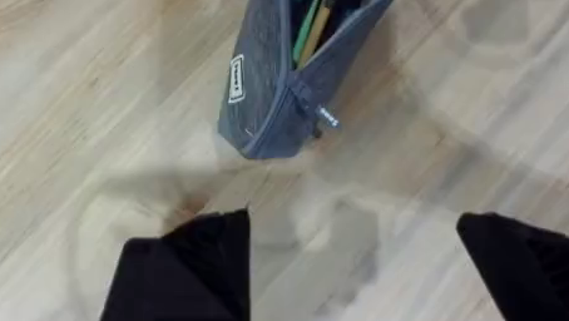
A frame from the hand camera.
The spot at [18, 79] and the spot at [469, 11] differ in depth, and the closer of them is the spot at [18, 79].
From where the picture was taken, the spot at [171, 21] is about 418 mm away.
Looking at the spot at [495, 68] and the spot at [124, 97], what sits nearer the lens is the spot at [124, 97].
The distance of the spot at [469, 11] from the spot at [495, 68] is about 61 mm.
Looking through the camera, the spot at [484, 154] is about 456 mm away.
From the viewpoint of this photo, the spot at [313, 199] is 420 mm away.
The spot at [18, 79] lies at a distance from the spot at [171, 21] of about 143 mm.
